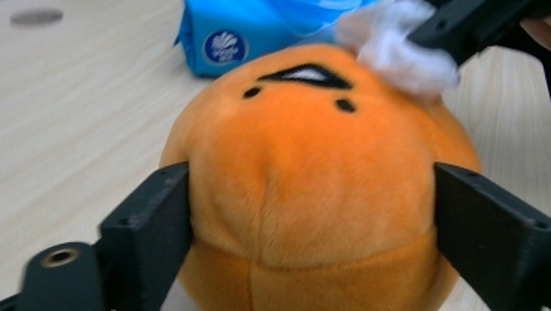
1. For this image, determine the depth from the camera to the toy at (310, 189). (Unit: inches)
around 2.9 inches
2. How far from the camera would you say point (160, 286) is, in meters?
around 0.070 meters
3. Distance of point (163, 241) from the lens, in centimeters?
around 7.1 centimeters
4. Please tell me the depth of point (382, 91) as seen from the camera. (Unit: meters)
around 0.092 meters
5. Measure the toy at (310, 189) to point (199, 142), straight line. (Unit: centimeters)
around 3.2 centimeters
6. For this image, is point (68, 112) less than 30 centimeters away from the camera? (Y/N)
Y
